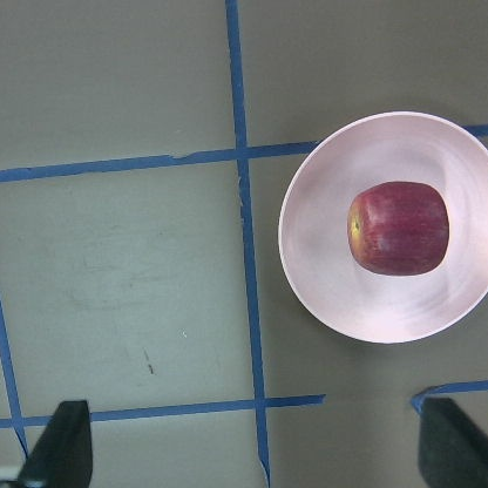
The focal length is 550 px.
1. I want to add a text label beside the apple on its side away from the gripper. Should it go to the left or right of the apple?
Right
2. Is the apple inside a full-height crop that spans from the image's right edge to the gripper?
Yes
